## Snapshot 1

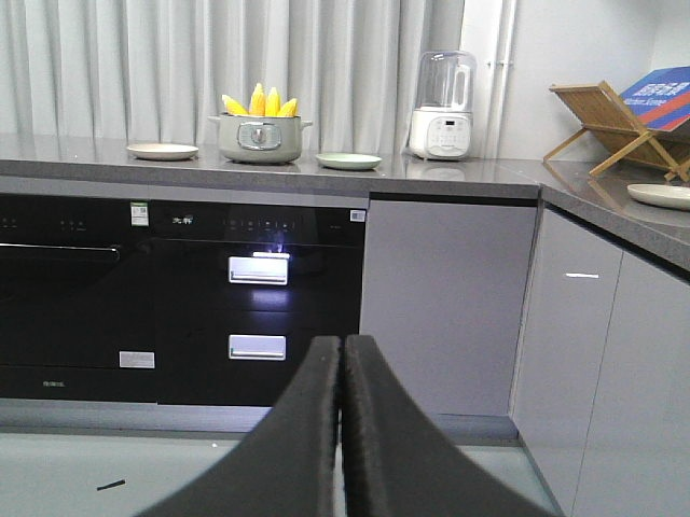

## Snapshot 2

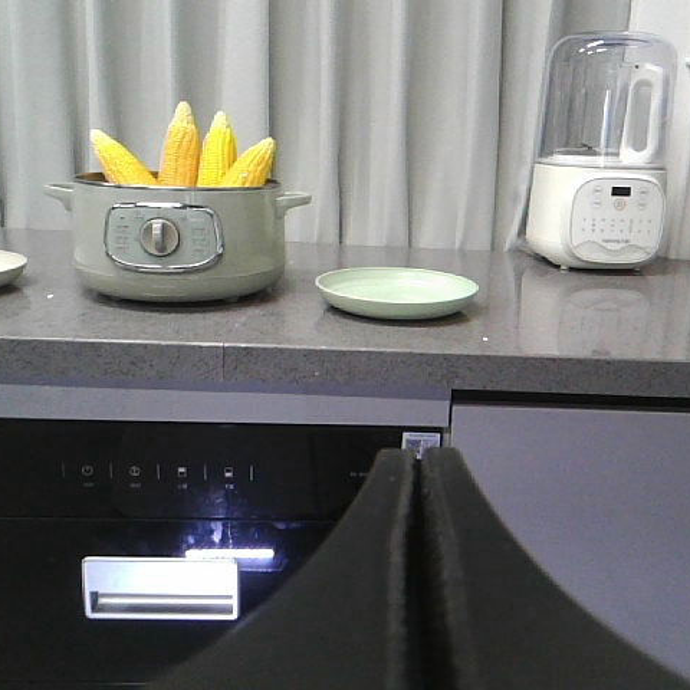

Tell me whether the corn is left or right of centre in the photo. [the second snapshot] Left
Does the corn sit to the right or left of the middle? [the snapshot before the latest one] Left
